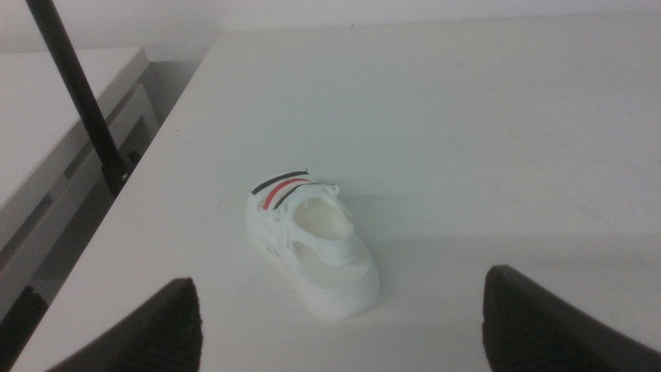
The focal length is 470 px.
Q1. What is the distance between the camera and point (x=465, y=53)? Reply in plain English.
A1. Depth: 50.7cm.

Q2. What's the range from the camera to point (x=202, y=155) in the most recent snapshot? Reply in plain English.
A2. 39.7cm or so.

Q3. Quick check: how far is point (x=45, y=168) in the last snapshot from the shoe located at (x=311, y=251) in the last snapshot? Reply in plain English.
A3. Just about 28.2cm.

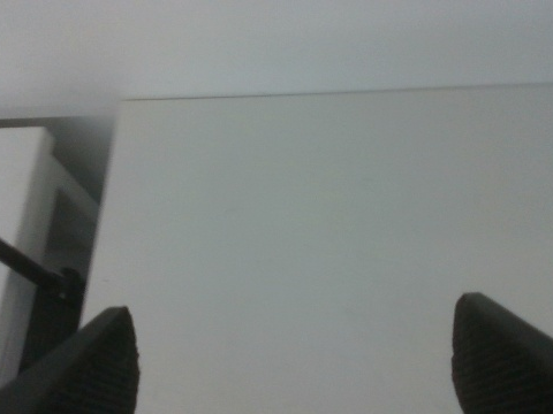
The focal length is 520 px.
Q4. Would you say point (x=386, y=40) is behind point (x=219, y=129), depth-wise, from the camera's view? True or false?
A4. False

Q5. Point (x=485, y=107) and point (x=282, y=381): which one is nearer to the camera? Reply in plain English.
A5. That's point (x=282, y=381).

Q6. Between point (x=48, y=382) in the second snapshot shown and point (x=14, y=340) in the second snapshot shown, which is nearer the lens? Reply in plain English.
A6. Going with point (x=48, y=382) in the second snapshot shown.

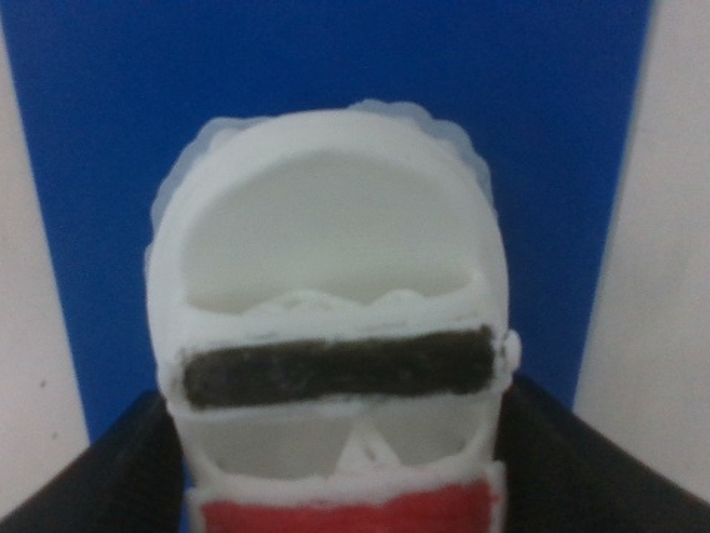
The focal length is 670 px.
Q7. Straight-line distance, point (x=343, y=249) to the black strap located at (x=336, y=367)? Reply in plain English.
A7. Just about 1.8cm.

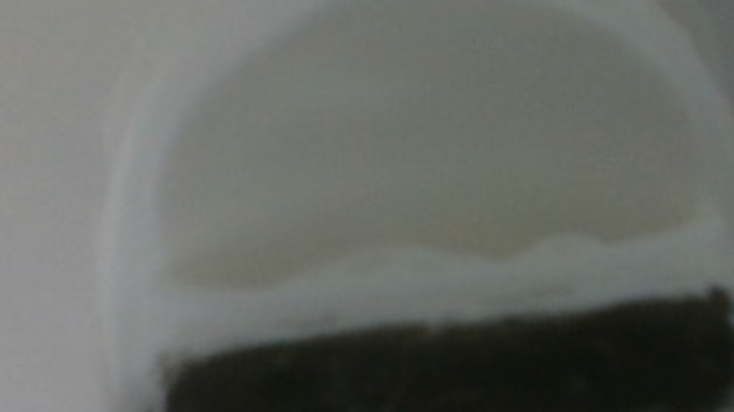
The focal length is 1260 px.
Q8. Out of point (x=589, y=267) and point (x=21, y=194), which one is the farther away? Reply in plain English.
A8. It would be point (x=21, y=194).

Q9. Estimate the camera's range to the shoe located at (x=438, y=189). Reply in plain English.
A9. It's roughly 9.2cm from the lens.

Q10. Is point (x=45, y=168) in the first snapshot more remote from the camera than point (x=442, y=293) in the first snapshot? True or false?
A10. True

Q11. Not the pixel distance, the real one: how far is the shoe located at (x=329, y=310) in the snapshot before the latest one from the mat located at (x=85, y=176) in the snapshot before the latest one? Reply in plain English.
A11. Estimated: 5.2cm.

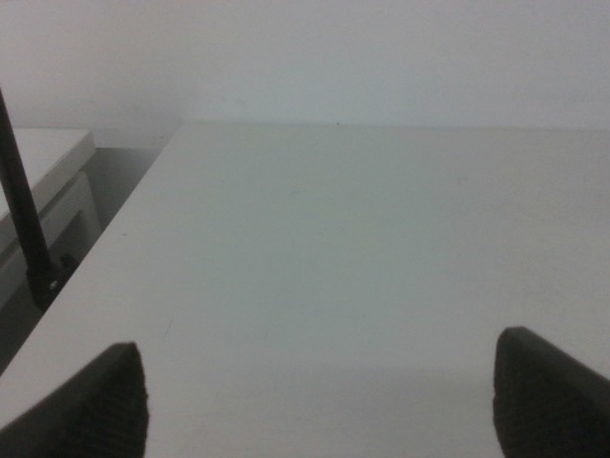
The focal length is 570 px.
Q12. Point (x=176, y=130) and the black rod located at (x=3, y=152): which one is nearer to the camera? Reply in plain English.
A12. The black rod located at (x=3, y=152) is closest.

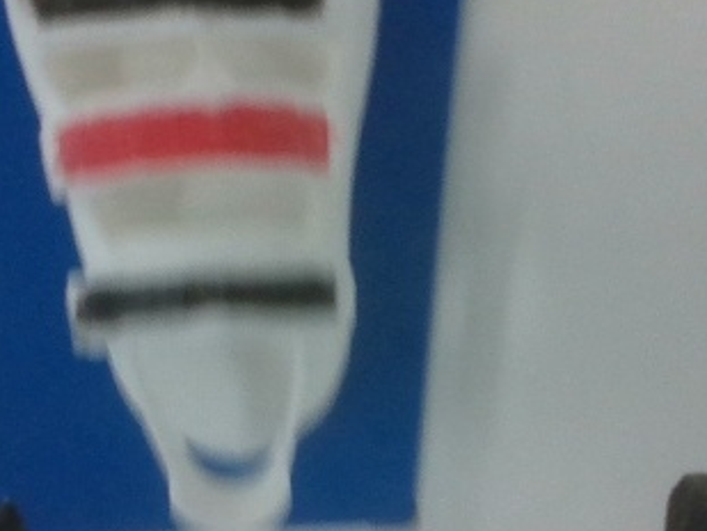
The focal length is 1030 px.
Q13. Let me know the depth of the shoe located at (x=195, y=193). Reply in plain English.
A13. 16.6cm, roughly.

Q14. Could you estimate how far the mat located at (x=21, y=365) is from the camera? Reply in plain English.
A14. I'd estimate 21.4cm.

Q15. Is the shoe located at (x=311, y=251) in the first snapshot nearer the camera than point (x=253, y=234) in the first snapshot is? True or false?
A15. True

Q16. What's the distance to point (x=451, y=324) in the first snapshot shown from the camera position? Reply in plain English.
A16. It's about 24.6cm away.

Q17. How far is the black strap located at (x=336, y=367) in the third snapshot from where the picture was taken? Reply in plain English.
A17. Depth: 9.1cm.

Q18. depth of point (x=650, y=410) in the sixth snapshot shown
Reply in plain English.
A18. 23.8cm from the camera.

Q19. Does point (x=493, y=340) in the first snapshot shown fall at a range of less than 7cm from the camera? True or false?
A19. False

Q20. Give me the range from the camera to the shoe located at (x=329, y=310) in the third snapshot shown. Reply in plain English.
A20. The camera is 9.3cm from the shoe located at (x=329, y=310) in the third snapshot shown.

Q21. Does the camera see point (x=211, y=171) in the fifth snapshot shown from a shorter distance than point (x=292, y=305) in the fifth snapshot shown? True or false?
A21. False

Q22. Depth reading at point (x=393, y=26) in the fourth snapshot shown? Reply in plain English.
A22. Maybe 9.4cm.

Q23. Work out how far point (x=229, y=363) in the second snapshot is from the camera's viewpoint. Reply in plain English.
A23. Depth: 48.1cm.

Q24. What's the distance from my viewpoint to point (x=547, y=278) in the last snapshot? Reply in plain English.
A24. Estimated at 21.3cm.

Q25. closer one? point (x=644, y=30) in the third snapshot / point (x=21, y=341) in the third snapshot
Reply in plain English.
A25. Point (x=644, y=30) in the third snapshot is closest.

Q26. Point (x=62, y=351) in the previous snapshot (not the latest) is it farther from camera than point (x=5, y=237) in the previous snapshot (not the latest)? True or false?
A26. False

